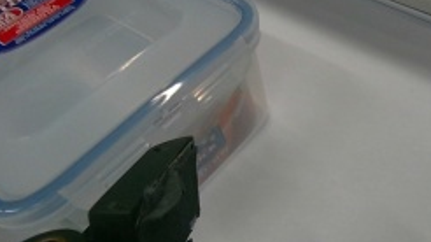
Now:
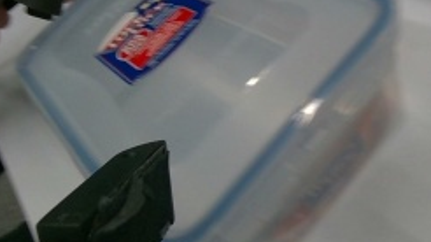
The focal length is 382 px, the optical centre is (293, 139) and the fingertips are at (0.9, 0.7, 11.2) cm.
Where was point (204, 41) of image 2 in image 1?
[76, 28]
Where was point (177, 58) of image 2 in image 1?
[46, 40]
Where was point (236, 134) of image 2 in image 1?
[94, 113]
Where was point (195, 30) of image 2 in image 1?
[70, 16]
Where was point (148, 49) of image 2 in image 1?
[16, 27]
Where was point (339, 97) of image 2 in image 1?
[193, 84]
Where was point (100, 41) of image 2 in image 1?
out of view
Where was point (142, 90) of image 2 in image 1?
[4, 65]
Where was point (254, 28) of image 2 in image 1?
[127, 23]
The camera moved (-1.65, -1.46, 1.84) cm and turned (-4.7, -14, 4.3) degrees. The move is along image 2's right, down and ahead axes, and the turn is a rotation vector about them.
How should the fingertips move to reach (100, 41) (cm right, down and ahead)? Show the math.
Same point in image 1: out of view, so can't triangulate
Estimated depth ≈ 20.2 cm
Right of the camera ≈ -10.3 cm
Down from the camera ≈ -5.3 cm
From the fingertips = (right, down, depth) − fingertips = (-10.3, -5.3, 20.2) − (0.9, 0.7, 11.2) = (-11.2, -6.0, 9.0) cm
If I closed now, would that point be between the fingertips? no
